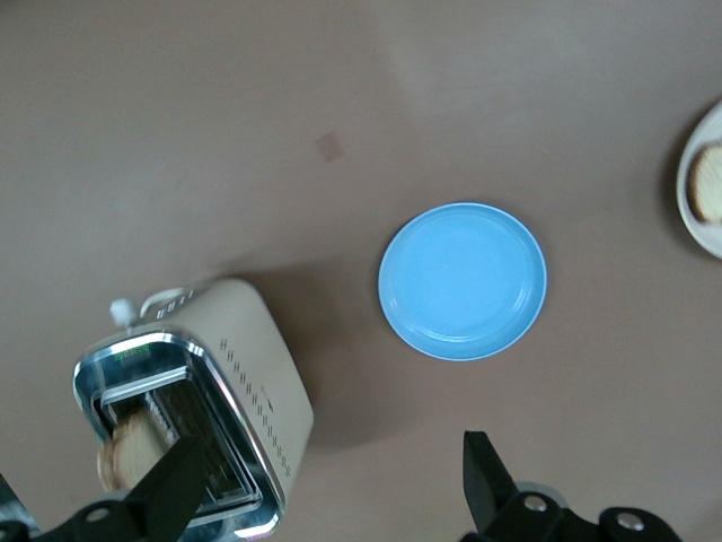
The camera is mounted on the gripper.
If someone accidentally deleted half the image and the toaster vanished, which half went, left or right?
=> left
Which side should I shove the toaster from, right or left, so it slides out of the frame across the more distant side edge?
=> left
